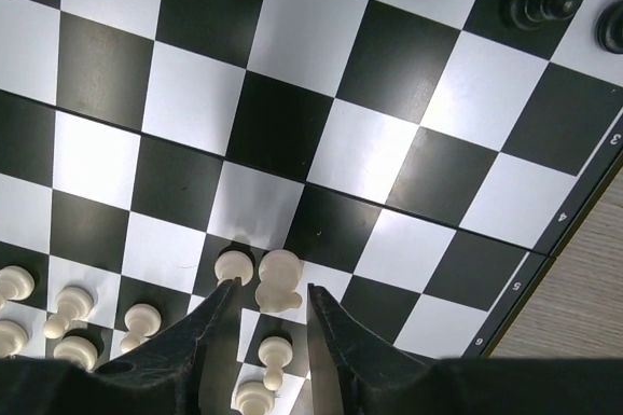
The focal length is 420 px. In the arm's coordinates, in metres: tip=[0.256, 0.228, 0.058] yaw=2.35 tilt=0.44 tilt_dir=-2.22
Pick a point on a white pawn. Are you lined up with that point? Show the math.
White pawn: pixel (13, 280)
Spot straight below the gripper: (275, 270)
Error right in the image ≈ -0.112 m
Error up in the image ≈ -0.011 m
Image right, in the arm's axes = (cos(yaw), sin(yaw)) = (cos(2.35), sin(2.35)) = (-0.703, 0.711)
Image up, in the arm's axes = (-sin(yaw), cos(yaw)) = (-0.711, -0.703)
Move = error right × image right + error up × image up = -0.112 × (-0.703, 0.711) + (-0.011) × (-0.711, -0.703) = (0.087, -0.072) m
New position = tip + move = (0.256, 0.228) + (0.087, -0.072) = (0.343, 0.156) m
Length of the move = √(0.087² + (-0.072)²) = 0.113 m
Lined up (within 0.02 m)? 0.113 ≥ 0.02, so no
